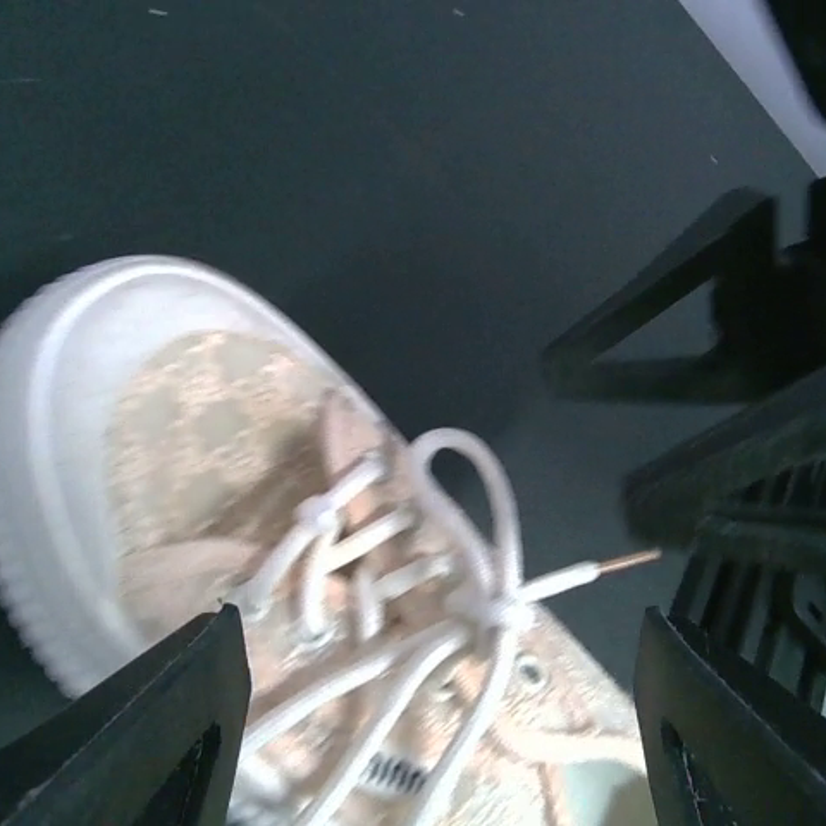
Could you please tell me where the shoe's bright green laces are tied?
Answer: The laces are white, not green.
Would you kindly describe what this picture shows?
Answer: A pale, patterned shoe with white laces lies on a dark surface, with dark gripper parts at the edges of the view.
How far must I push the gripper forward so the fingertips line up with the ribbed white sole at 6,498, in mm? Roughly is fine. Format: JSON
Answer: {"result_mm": 49}
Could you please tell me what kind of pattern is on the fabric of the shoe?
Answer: A lacy, floral-looking pattern
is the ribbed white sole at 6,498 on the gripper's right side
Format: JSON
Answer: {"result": false}
